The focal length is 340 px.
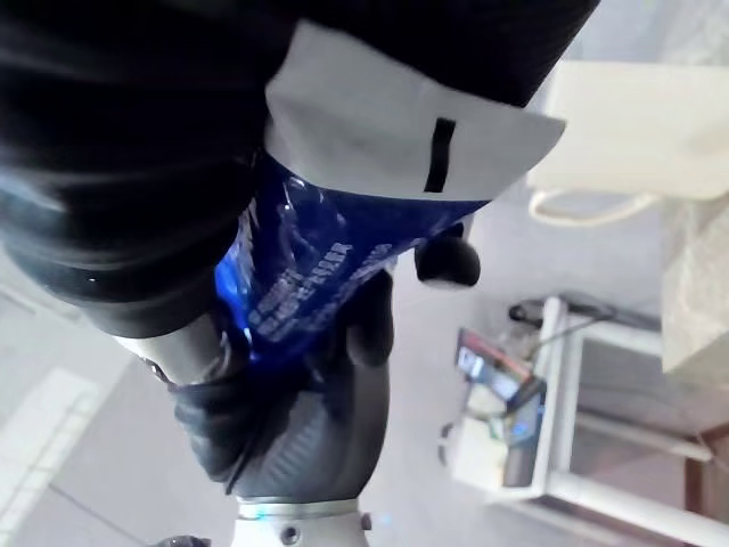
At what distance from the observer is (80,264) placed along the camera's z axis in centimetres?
6.6

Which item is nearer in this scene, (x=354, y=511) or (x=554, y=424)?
(x=354, y=511)

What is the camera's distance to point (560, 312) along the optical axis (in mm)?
934

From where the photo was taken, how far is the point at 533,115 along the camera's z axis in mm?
78

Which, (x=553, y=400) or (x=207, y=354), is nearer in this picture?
(x=207, y=354)

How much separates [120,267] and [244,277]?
48 mm

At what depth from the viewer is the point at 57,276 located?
0.228 feet

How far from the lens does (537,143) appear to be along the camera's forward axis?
83 mm

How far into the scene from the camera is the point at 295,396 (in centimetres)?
16.9

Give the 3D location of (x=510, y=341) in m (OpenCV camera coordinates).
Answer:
(0.488, 0.171, 1.074)

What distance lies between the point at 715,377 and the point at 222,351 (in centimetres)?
31.0

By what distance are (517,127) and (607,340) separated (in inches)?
47.20

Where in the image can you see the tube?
(297, 275)

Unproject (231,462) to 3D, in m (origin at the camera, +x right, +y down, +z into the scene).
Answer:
(-0.061, 0.087, 0.170)

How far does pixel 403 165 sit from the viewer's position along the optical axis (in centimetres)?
7.1

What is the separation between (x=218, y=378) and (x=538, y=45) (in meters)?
0.146

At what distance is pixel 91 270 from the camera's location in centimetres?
7.0

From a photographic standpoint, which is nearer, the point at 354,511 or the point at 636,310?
the point at 354,511
